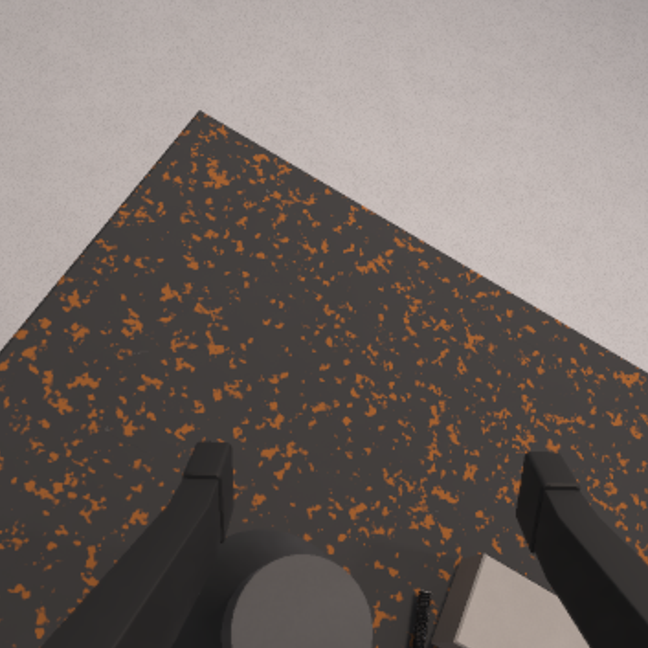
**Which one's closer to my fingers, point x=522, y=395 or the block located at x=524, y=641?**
Between the block located at x=524, y=641 and point x=522, y=395, the end-of-arm tool is nearest to the block located at x=524, y=641.

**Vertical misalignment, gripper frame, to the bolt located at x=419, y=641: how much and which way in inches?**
To bring the jaws onto the bolt located at x=419, y=641 vertically in the wrist view, the gripper should travel 4.6 inches down.

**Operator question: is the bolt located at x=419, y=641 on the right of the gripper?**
yes

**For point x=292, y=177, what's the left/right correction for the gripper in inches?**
The off-center distance of point x=292, y=177 from the gripper centerline is 1.5 inches to the left.

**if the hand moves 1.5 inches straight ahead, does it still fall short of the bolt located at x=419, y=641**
yes

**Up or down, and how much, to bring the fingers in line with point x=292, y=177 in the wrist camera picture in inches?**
Measured in the wrist cam image, point x=292, y=177's vertical distance from the end effector's aim line is 2.0 inches up.

